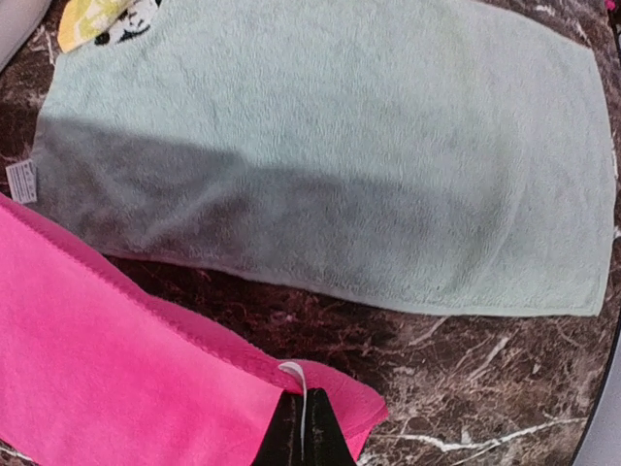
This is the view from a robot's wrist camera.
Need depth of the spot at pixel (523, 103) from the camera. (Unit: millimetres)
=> 200 millimetres
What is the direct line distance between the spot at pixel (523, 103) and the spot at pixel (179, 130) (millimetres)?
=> 249 millimetres
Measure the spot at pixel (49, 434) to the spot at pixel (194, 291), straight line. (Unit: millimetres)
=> 196 millimetres
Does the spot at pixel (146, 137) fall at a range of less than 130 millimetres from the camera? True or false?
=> false
